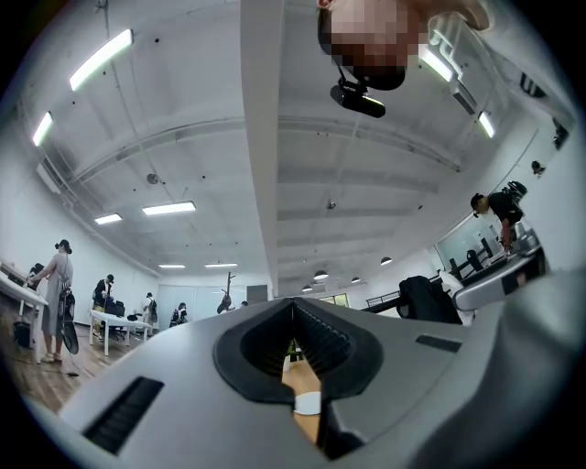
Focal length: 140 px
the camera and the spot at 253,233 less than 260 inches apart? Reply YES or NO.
YES
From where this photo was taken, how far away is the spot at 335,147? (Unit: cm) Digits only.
237.8
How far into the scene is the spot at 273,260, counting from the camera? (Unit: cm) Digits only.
292.3
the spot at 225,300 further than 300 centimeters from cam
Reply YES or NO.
NO
